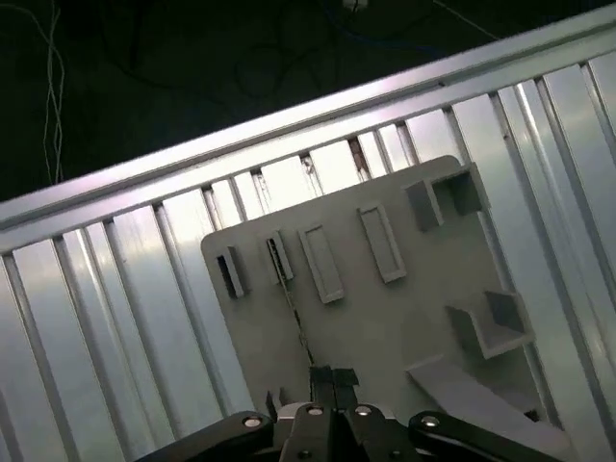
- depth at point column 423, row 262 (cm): 28.8
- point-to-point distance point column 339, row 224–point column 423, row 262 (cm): 7.0
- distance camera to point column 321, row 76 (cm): 114.4
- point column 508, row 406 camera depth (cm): 18.3
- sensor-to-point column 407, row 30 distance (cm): 116.0
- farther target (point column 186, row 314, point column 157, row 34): point column 157, row 34
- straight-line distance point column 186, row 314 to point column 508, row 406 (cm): 21.9
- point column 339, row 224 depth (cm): 28.7
